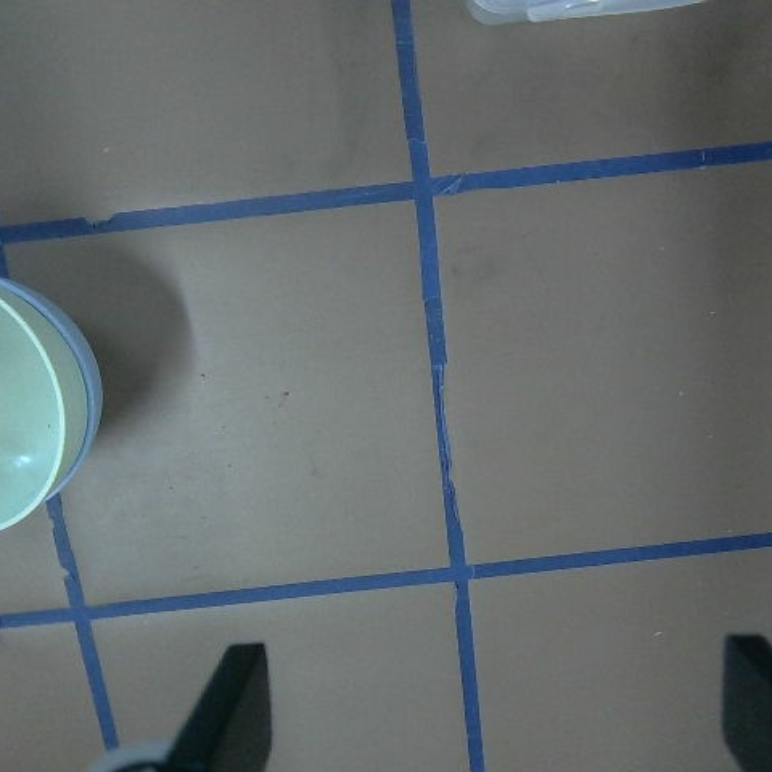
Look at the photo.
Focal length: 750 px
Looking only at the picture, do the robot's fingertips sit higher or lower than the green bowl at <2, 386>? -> The robot's fingertips are lower in the picture.
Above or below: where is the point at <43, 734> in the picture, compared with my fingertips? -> The point at <43, 734> appears below the fingertips in the picture.
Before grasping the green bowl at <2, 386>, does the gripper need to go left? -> Yes.
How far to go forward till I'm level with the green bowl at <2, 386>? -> Around 27.4 cm forward.
